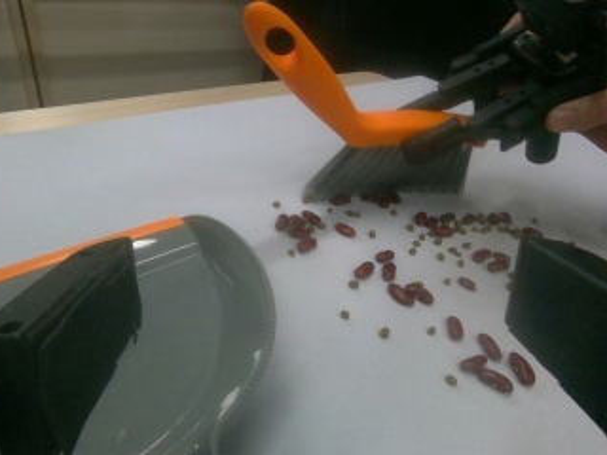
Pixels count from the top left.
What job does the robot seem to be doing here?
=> Sweeping up spilled beans
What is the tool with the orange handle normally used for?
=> It is a hand brush, used for sweeping up crumbs, dust and small debris.
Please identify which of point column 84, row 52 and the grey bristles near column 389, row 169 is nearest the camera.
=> the grey bristles near column 389, row 169
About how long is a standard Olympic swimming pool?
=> An Olympic swimming pool is 50 metres long.
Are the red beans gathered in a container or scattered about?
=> Scattered on the table
